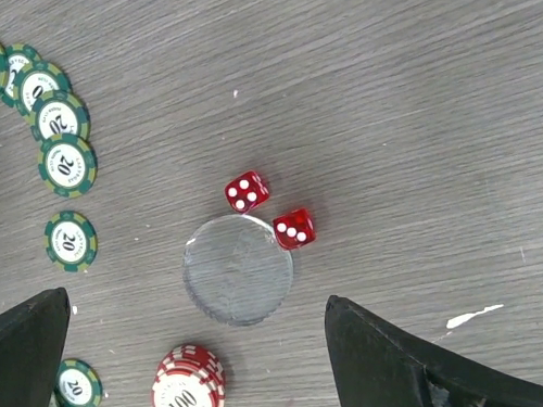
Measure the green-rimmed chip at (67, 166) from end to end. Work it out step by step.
True size ≈ 3.9 cm
Edge pixels: (62, 196), (73, 135)
Size in pixels = √((73 − 62)² + (196 − 135)²) = 62 px
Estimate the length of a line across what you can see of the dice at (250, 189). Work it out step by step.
True size ≈ 2.0 cm
Edge pixels: (230, 202), (263, 182)
Size in pixels = √((263 − 230)² + (202 − 182)²) = 39 px
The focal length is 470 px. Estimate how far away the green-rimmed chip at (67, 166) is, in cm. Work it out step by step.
Depth = focal length × true size / size in pixels = 470 × 3.9 / 62 = 29.6 cm
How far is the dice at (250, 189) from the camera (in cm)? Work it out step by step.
Depth = focal length × true size / size in pixels = 470 × 2.0 / 39 = 24.1 cm
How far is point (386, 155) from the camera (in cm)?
23.1
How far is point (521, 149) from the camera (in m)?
0.211
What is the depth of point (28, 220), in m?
0.316
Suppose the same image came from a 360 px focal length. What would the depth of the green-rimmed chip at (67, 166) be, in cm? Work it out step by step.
Depth = focal length × true size / size in pixels = 360 × 3.9 / 62 = 22.6 cm
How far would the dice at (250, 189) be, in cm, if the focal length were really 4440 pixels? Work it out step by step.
Depth = focal length × true size / size in pixels = 4440 × 2.0 / 39 = 227.7 cm
